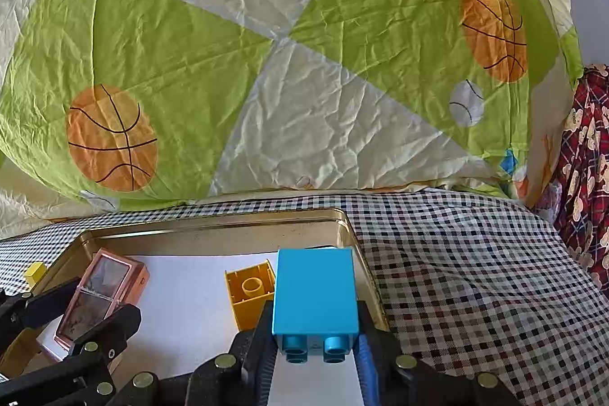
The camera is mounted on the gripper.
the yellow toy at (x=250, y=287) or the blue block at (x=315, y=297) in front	blue block
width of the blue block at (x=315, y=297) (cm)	3
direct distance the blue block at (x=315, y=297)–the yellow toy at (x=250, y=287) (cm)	8
